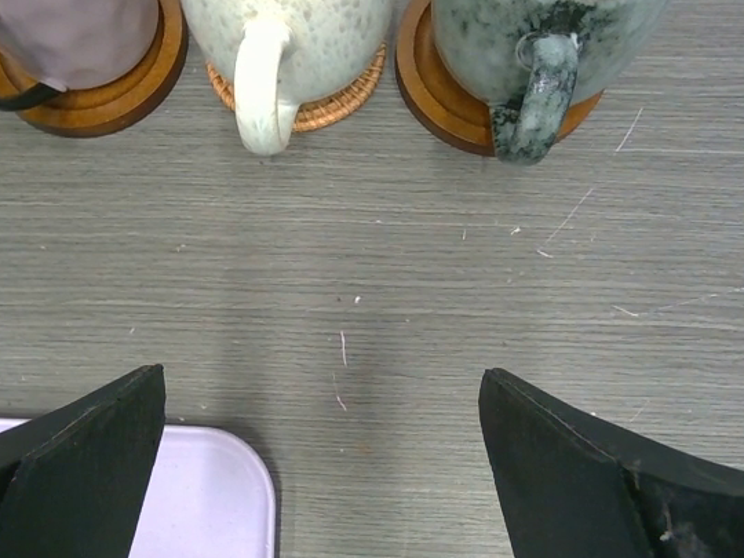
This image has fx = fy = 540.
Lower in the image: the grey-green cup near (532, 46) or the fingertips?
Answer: the fingertips
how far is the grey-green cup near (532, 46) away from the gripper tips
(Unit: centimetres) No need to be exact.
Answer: roughly 15 centimetres
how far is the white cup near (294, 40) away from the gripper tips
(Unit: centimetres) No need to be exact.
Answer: roughly 14 centimetres
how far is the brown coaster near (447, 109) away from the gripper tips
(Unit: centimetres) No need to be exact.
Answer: roughly 18 centimetres
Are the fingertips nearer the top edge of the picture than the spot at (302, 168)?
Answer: no
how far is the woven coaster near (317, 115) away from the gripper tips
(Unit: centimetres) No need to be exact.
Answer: roughly 18 centimetres
